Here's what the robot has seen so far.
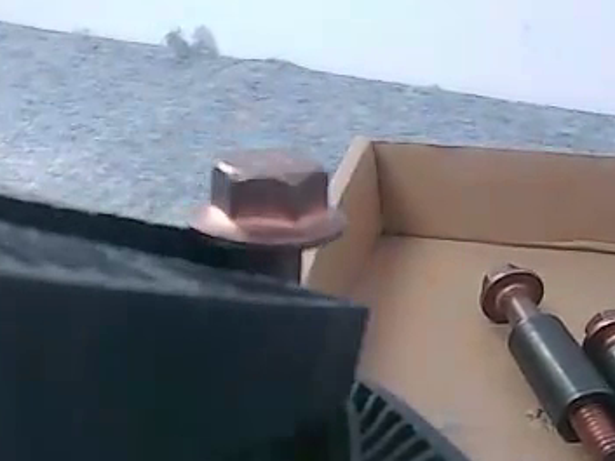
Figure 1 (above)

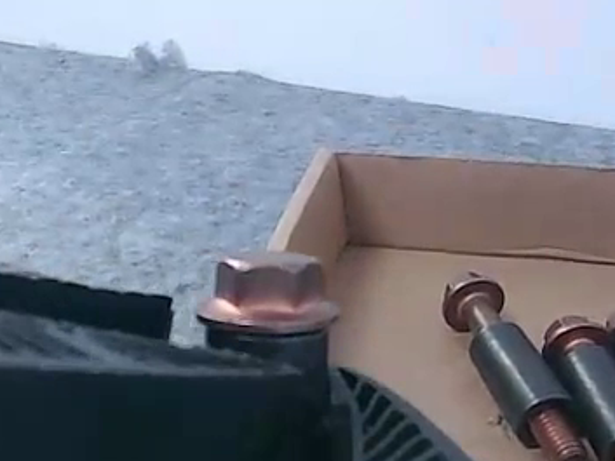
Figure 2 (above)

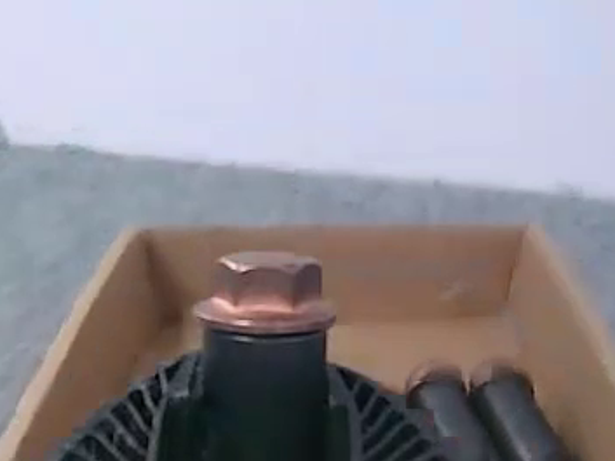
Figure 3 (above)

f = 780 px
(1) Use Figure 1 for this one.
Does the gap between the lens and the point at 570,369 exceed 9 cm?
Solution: Yes.
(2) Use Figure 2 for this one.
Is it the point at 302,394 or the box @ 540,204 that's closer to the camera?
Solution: Looking at the point at 302,394 and the box @ 540,204, what sits nearer the lens is the point at 302,394.
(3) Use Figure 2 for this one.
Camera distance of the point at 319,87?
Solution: The point at 319,87 lies at roughly 47.6 cm from the camera.
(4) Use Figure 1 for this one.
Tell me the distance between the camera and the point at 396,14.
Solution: The point at 396,14 is at a depth of 44.1 cm.
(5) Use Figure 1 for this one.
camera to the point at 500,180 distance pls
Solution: Seen from the camera, the point at 500,180 lies at a depth of 28.1 cm.
